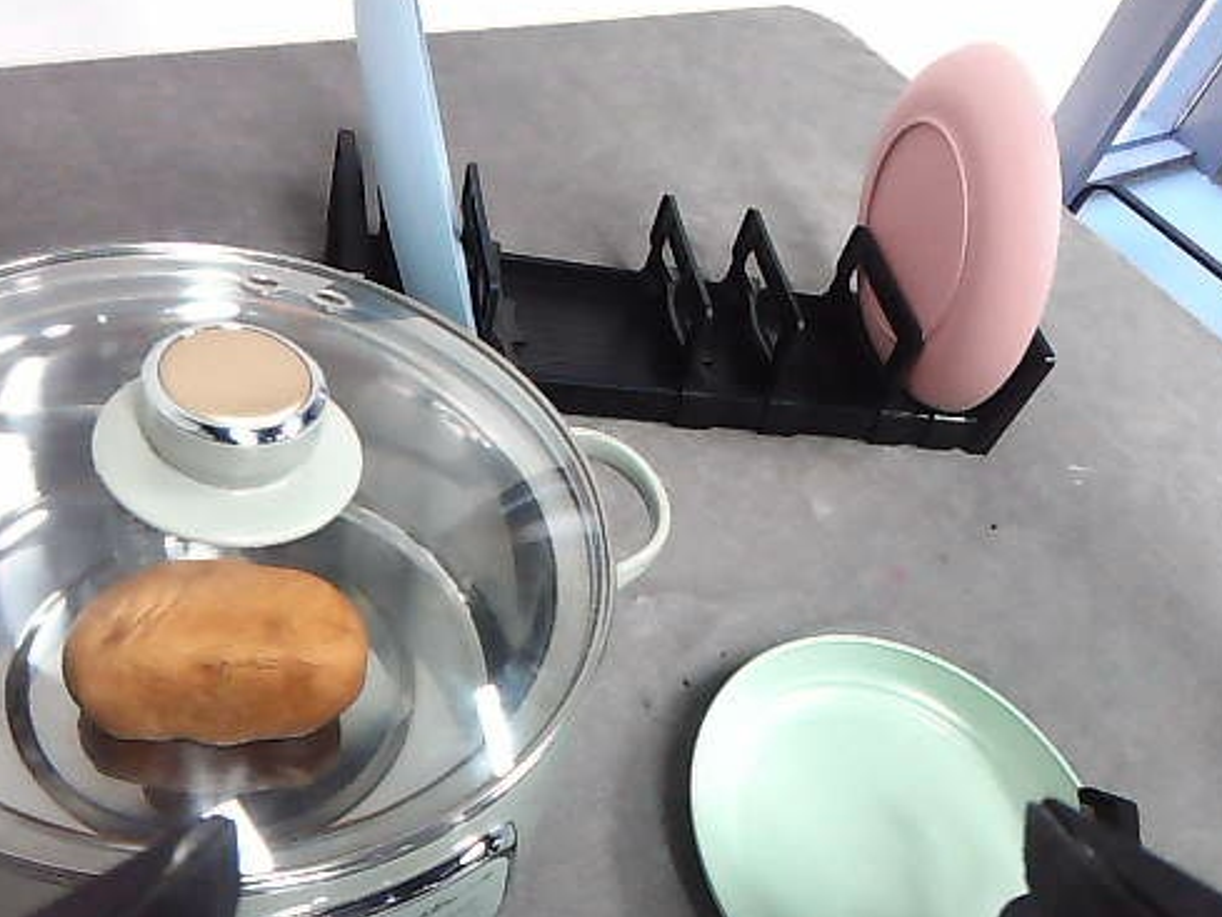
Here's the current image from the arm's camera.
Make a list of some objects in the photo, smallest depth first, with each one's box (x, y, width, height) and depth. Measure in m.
- pink plate: [860, 45, 202, 367], 0.599 m
- black dish rack: [325, 130, 730, 325], 0.693 m

